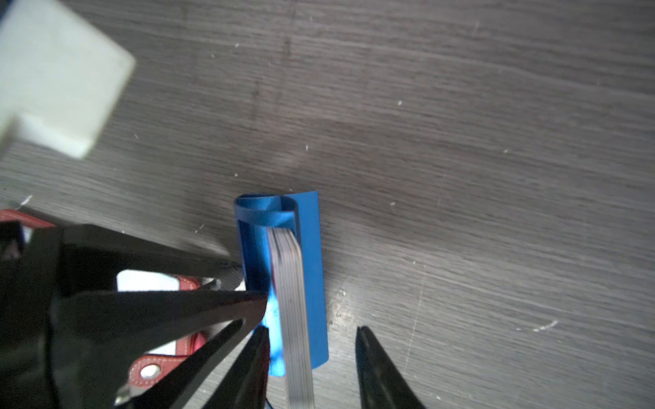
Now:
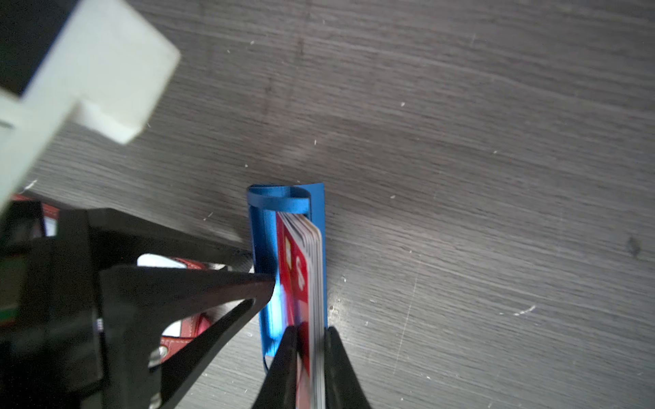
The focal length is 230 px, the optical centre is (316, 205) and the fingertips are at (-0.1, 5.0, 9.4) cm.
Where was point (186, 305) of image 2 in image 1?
[160, 332]
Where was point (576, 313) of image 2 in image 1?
[606, 329]
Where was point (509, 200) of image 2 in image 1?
[524, 204]
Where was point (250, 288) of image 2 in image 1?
[238, 308]
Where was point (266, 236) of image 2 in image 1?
[257, 249]
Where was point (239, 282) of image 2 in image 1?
[224, 302]
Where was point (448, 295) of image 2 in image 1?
[458, 309]
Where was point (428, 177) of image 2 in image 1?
[431, 181]
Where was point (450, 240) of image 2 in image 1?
[457, 250]
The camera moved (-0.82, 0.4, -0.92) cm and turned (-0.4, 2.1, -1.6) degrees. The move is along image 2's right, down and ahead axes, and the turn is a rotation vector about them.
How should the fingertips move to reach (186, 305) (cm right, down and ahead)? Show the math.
Match in image 1: (160, 332)
Lens distortion: small
Corrected for the turn = (160, 332) rotated by (0.4, -2.1, 1.6) degrees = (144, 329)
Parallax in x = 144 − 186 = -42 px
Pixels from centre = 144 − 316 = -172 px
Depth = (focal length × move right − pixels from centre × move ahead) / parallax = (230 × (-0.82) − (-172) × (-0.92)) / (-42) = (-188.6 − 158.24) / (-42) = -346.84 / (-42) = 8.3 cm
Right of the camera ≈ -4.7 cm
Down from the camera ≈ 3.4 cm
Offset = (right, down, depth) − fingertips = (-4.7, 3.4, 8.3) − (-0.1, 5.0, 9.4) = (-4.6, -1.6, -1.1) cm
Between the fingers? no
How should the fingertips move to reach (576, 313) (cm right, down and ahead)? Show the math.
Match in image 1: (606, 329)
Lens distortion: small
Corrected for the turn = (606, 329) rotated by (0.4, -2.1, 1.6) degrees = (581, 329)
Parallax in y = 329 − 313 = 16 px
Pixels from centre = 329 − 205 = 124 px
Depth = (focal length × move down − pixels from centre × move ahead) / parallax = (230 × 0.4 − 124 × (-0.92)) / 16 = (92 − (-114.08)) / 16 = 206.08 / 16 = 12.9 cm
Right of the camera ≈ 14.7 cm
Down from the camera ≈ 5.7 cm
Offset = (right, down, depth) − fingertips = (14.7, 5.7, 12.9) − (-0.1, 5.0, 9.4) = (14.8, 0.7, 3.5) cm
Between the fingers? no
